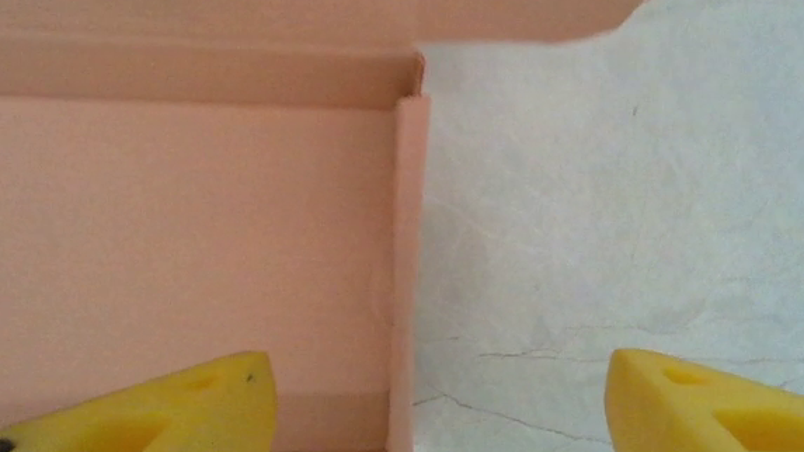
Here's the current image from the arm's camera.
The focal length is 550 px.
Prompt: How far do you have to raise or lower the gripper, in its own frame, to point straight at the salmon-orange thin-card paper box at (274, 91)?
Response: 2.7 cm up

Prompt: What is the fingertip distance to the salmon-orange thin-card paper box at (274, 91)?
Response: 8.8 cm

